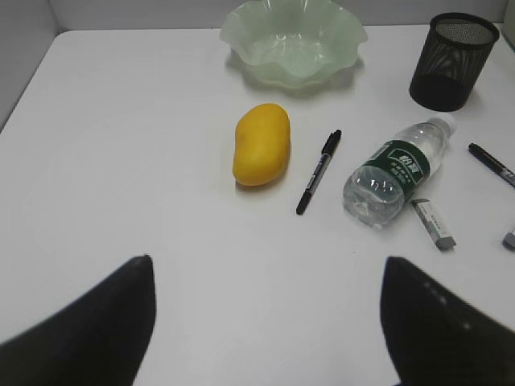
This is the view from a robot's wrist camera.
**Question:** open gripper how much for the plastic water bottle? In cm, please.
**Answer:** 5.3

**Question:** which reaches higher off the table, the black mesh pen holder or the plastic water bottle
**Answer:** black mesh pen holder

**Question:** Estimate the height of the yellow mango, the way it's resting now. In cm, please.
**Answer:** 5.1

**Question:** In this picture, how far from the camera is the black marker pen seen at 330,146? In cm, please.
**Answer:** 48.1

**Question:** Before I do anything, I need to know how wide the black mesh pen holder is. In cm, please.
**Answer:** 7.6

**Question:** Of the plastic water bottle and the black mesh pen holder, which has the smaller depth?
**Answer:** plastic water bottle

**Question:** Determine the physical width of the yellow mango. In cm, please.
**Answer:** 6.0

